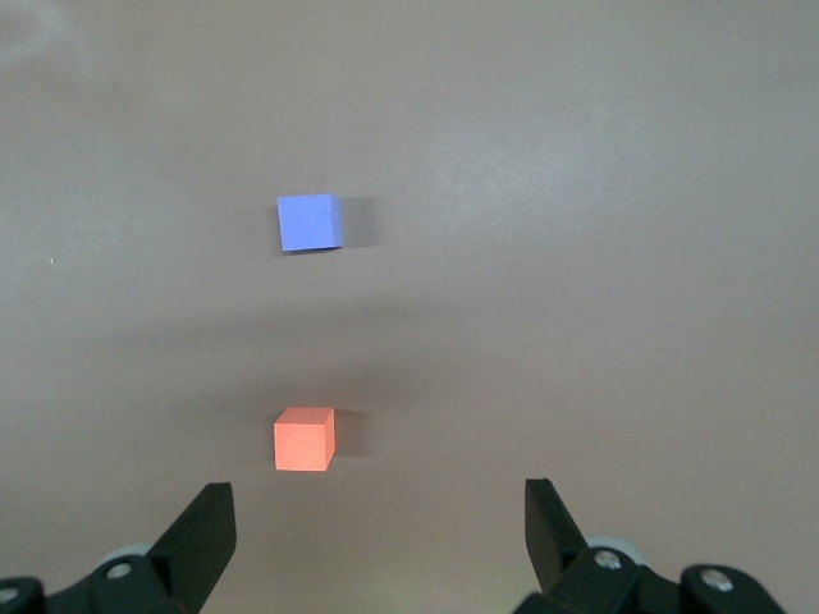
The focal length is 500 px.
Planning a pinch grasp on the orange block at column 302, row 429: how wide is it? Just about 0.073 metres.
